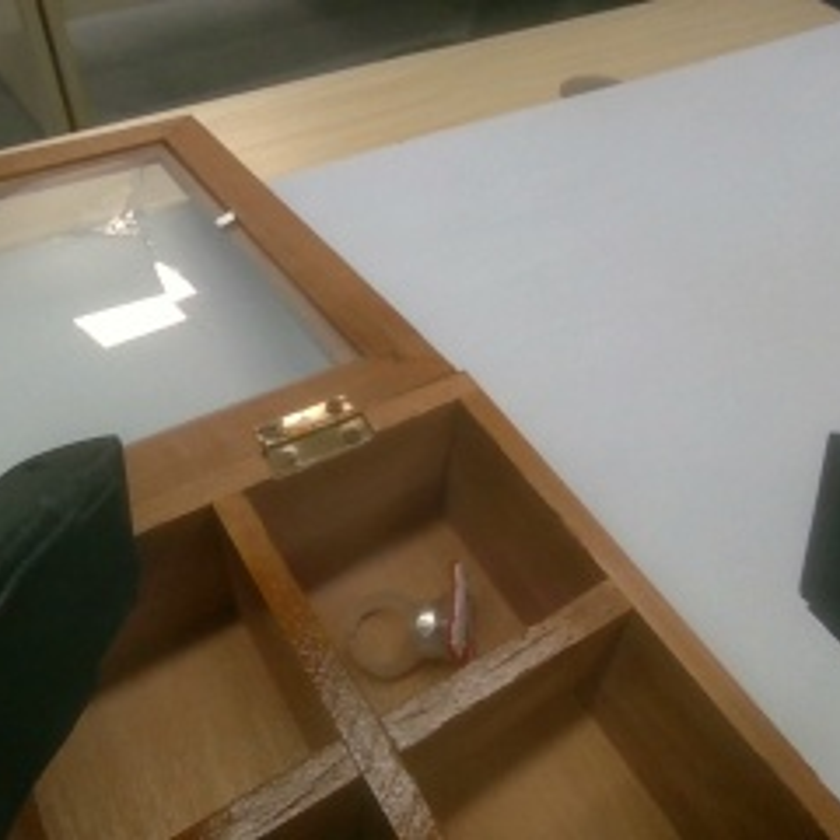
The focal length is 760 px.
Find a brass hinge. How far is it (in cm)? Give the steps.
Position in the image: (320, 428)
Opposite edges: (264, 454), (362, 415)
Span in pixels = √((362 - 264)² + (454 - 415)²) = 105 px
True span ≈ 2.5 cm
Depth = focal length · true span / span in pixels = 760 · 2.5 / 105 = 18.1 cm
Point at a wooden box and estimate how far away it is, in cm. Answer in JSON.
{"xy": [589, 736], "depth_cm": 18.5}
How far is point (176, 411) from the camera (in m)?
0.236
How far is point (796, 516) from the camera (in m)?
0.234
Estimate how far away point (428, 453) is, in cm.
19.7
